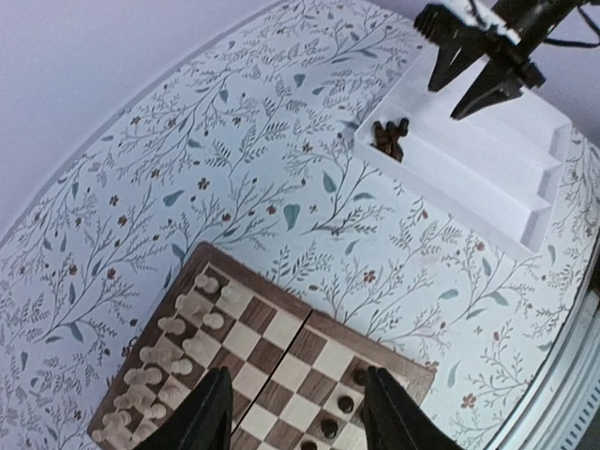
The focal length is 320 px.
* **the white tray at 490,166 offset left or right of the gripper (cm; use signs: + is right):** +25.9
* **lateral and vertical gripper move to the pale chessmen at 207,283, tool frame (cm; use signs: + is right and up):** -9.2, -10.5
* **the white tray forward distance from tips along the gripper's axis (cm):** 30.7
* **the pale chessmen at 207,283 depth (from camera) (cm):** 31.2
